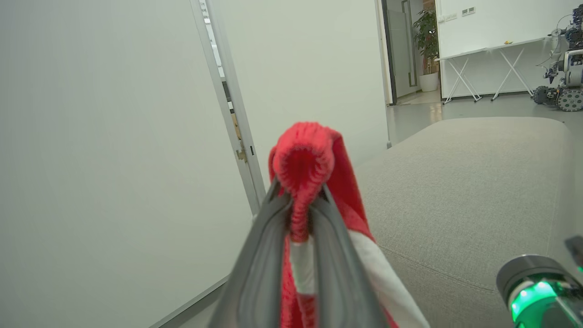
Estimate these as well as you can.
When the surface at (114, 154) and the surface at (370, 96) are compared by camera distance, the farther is the surface at (370, 96).
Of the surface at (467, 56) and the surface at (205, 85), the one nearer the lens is the surface at (205, 85).
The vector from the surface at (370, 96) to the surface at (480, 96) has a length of 2.98 metres.
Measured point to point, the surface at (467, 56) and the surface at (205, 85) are 3.80 metres apart.
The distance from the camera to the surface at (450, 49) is 3.18 metres.
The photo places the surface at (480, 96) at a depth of 3.12 metres.
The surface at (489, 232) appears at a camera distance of 0.38 metres.
